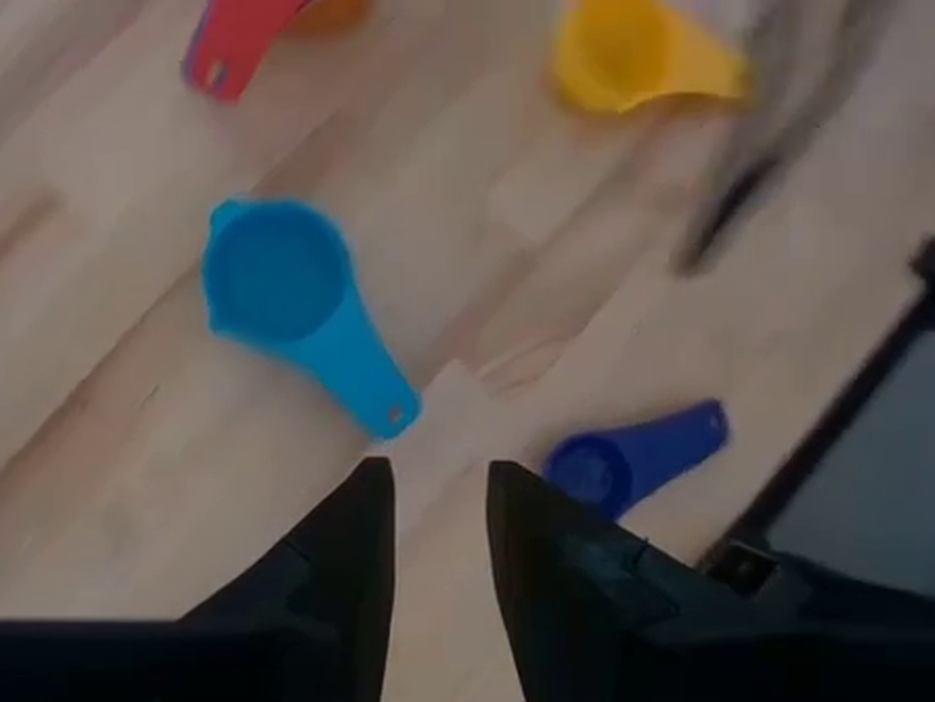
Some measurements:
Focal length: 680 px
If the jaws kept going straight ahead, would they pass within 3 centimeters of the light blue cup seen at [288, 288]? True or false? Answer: False.
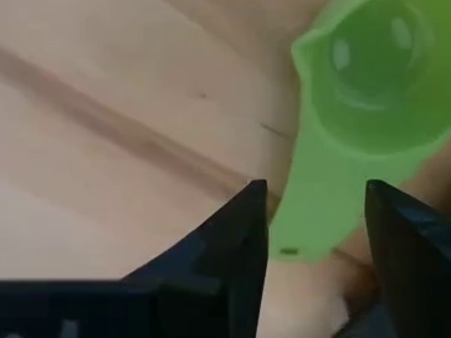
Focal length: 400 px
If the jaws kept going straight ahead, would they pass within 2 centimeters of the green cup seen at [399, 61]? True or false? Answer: False.
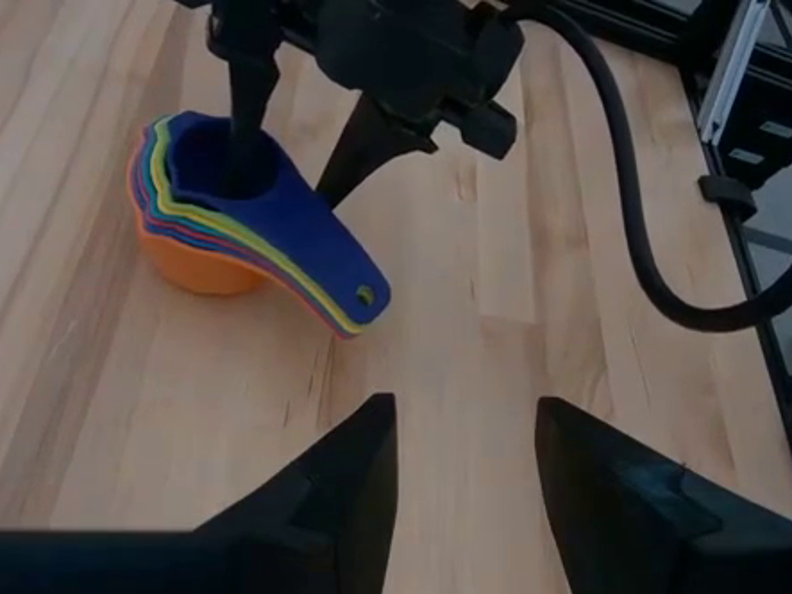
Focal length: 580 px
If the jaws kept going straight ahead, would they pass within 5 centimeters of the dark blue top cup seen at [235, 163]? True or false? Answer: False.
